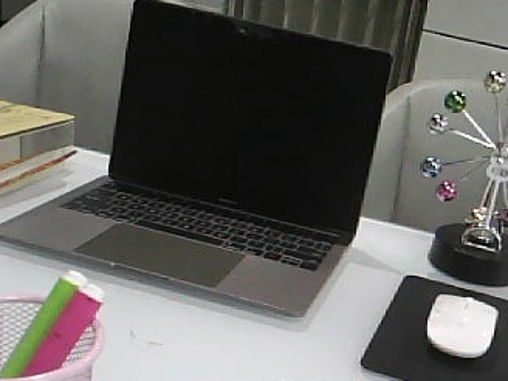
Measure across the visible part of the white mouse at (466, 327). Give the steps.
Actual size ≈ 5.8 cm
Edges: (427, 318), (493, 334)
Size in pixels = √((493 - 427)² + (334 - 318)²) = 68 px
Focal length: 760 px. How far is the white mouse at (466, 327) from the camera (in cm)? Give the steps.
Depth = focal length · actual size / size in pixels = 760 · 5.8 / 68 = 64.8 cm
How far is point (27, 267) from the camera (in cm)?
67.0
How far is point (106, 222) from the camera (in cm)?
76.1
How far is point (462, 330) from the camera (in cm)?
65.3
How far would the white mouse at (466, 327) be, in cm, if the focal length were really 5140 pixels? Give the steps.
Depth = focal length · actual size / size in pixels = 5140 · 5.8 / 68 = 438.4 cm
